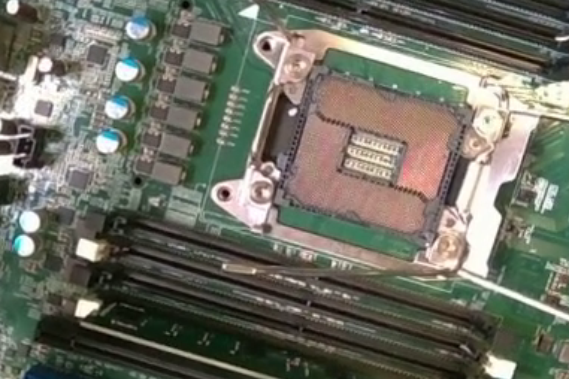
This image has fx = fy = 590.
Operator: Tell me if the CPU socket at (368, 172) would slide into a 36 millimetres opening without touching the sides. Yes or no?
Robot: no
